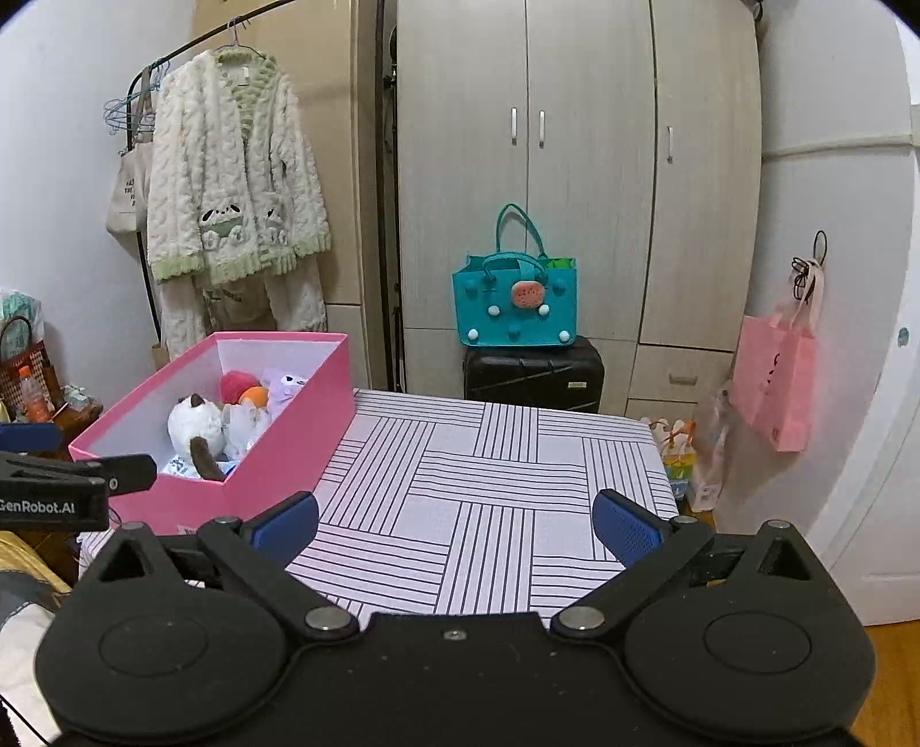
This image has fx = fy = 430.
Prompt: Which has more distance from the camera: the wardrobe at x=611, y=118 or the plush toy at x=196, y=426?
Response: the wardrobe

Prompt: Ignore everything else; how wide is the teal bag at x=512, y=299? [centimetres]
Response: approx. 28.3 centimetres

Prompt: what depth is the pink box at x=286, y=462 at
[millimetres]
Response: approx. 338 millimetres

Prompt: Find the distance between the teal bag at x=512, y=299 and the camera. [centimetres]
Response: approx. 94.8 centimetres

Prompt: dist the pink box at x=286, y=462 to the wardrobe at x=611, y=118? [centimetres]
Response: approx. 107.8 centimetres

